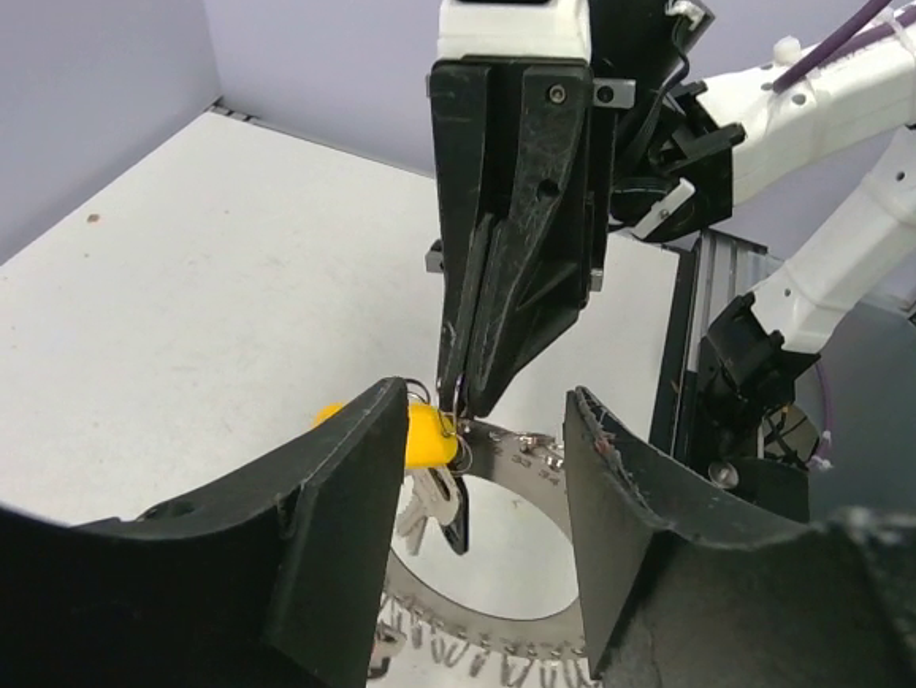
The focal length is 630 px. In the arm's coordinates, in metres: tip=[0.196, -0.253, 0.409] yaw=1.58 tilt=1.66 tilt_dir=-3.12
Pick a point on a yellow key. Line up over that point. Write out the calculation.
Yellow key: at (431, 447)
Going straight down, the gripper lands: below the image
Offset right in the image: about -0.011 m
Offset up in the image: about 0.016 m
Image right, in the arm's axes = (cos(yaw), sin(yaw)) = (cos(1.58), sin(1.58)) = (-0.009, 1.000)
Image up, in the arm's axes = (-sin(yaw), cos(yaw)) = (-1.000, -0.009)
Move = offset right * image right + offset up * image up = -0.011 * (-0.009, 1.000) + 0.016 * (-1.000, -0.009) = (-0.016, -0.011) m
Target = tip + move = (0.196, -0.253) + (-0.016, -0.011) = (0.180, -0.264) m
Length of the move = sqrt((-0.016)^2 + (-0.011)^2) = 0.019 m
Lined up to begin with (within 0.02 m)? 0.019 < 0.02, so yes
